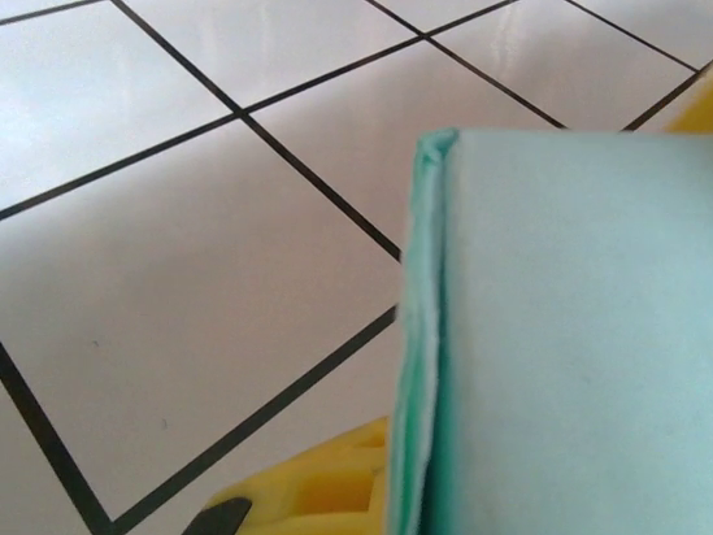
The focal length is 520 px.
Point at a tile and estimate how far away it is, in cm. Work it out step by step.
Position in the image: (179, 286)
Edges: (32, 390), (304, 181)
Size in pixels = sqrt((304 - 32)**2 + (390 - 181)**2) = 343 px
Physical size ~ 9.5 cm
Depth = focal length * physical size / size in pixels = 520 * 9.5 / 343 = 14.4 cm
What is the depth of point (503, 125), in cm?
20.9
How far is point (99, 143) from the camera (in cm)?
17.3
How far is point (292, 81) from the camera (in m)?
0.208
